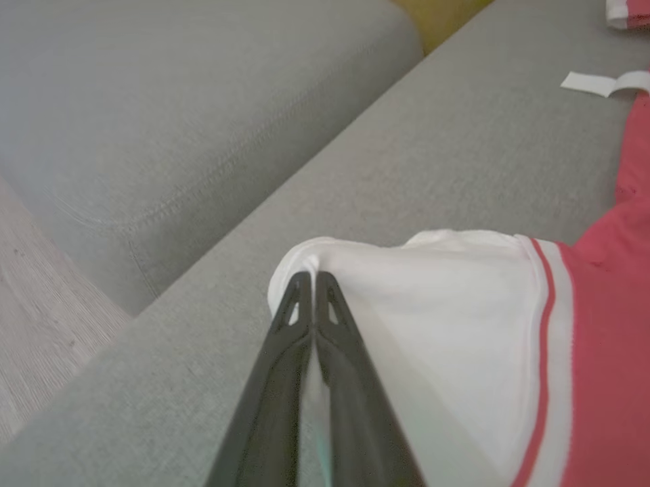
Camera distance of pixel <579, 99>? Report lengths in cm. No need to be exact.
25

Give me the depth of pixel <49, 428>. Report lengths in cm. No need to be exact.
17

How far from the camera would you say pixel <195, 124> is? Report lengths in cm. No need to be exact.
33

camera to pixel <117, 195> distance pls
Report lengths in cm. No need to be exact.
30

